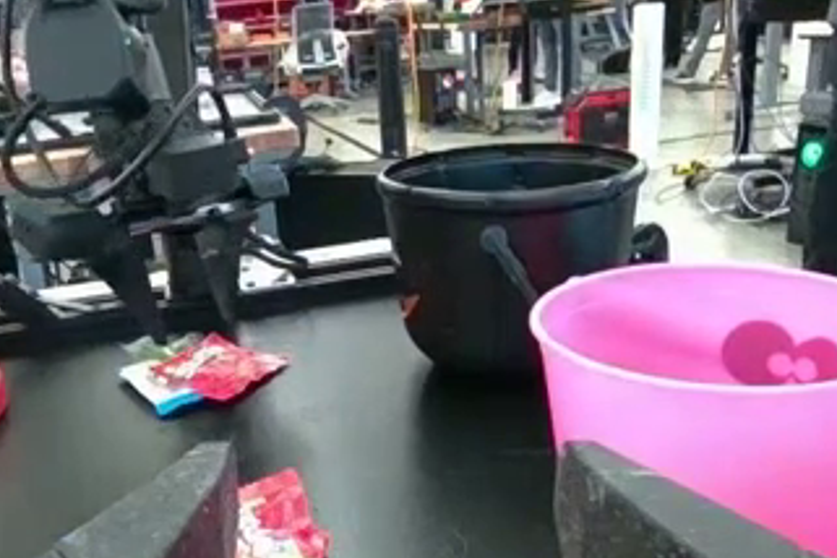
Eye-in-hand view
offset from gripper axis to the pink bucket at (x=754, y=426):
14 cm to the right, 7 cm down.
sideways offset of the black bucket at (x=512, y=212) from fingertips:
10 cm to the right.
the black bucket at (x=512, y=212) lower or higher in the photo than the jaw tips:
Higher.
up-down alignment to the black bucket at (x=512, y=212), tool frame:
4 cm down.
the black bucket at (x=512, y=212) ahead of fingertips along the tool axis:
40 cm.
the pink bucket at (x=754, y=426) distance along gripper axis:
16 cm.
